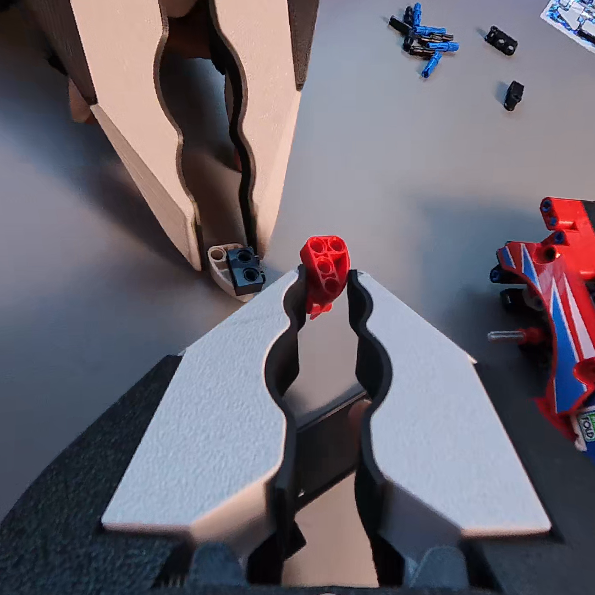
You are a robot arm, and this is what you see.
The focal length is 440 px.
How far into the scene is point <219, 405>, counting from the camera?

It's 84 millimeters away.

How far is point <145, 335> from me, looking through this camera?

I'd say 167 millimeters.

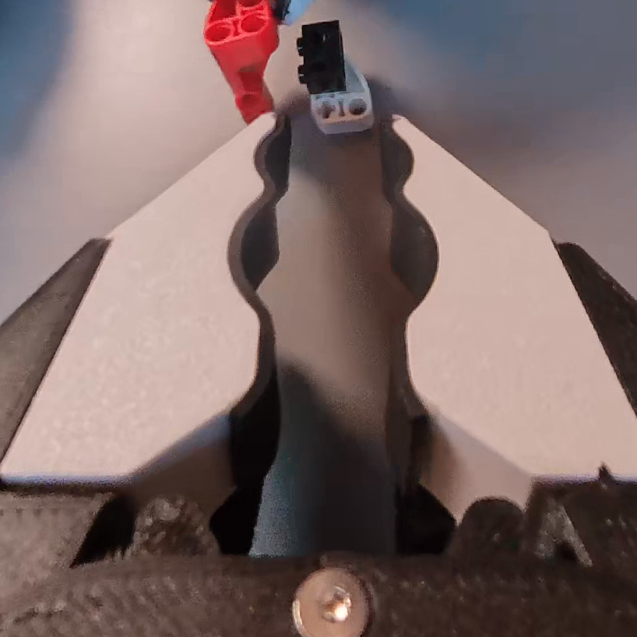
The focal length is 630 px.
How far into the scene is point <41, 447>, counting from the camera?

It's 72 millimeters away.

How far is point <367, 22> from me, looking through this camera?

I'd say 161 millimeters.

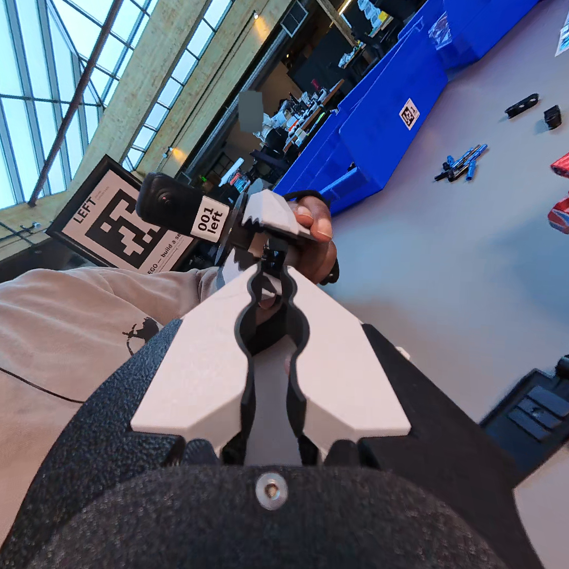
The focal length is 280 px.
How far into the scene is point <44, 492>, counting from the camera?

It's 49 millimeters away.

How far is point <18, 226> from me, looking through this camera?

I'd say 4758 millimeters.

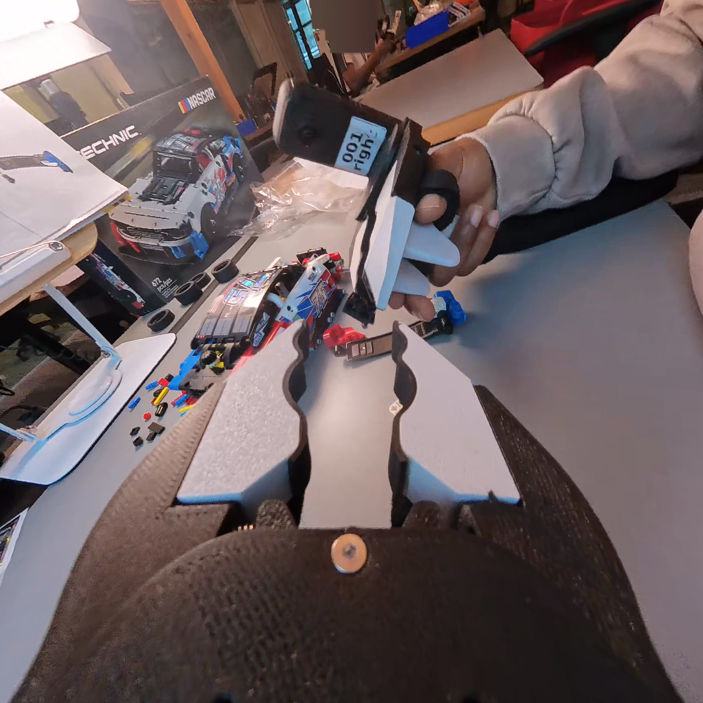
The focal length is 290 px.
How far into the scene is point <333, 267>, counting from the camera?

It's 363 millimeters away.

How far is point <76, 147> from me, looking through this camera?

I'd say 440 millimeters.

